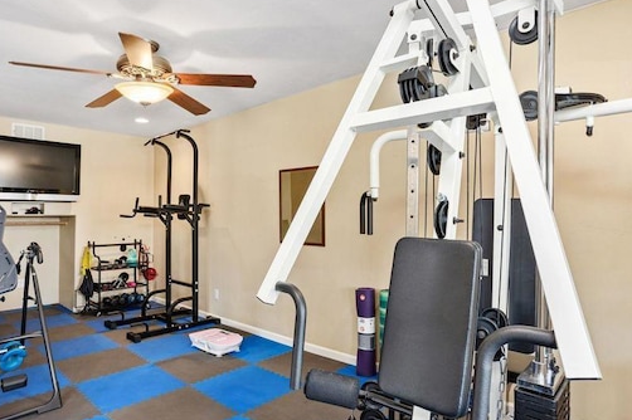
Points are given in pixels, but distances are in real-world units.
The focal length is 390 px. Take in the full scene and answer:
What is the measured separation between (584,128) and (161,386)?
3.49m

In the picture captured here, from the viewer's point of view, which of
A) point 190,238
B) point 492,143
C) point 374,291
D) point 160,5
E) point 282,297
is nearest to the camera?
point 160,5

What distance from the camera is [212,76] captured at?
2.77 m

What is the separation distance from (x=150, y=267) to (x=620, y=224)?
583 cm

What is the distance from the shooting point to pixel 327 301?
3817mm

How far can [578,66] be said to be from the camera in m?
2.59

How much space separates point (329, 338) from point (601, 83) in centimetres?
287

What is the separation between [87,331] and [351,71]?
4.13 metres

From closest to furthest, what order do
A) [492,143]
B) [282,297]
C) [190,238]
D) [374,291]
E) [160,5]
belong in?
[160,5]
[492,143]
[374,291]
[282,297]
[190,238]

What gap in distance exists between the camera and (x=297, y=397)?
287 centimetres

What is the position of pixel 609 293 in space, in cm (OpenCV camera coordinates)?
(175, 50, 242)

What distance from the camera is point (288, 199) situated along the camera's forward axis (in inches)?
165

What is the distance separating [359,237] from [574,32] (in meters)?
2.08

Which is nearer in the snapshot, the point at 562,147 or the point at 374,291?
the point at 562,147

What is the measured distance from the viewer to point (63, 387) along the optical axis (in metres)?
2.91

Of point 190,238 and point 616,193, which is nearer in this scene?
point 616,193

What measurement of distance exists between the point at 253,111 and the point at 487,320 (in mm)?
3723

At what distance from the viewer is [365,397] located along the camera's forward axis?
1488 mm

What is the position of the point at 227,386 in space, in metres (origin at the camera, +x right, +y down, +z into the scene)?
(-0.72, 1.42, 3.03)

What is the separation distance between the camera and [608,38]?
249cm

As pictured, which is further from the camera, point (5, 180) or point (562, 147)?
point (5, 180)

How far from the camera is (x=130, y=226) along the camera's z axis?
6028mm

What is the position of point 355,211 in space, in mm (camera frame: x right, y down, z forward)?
(358, 22, 3651)
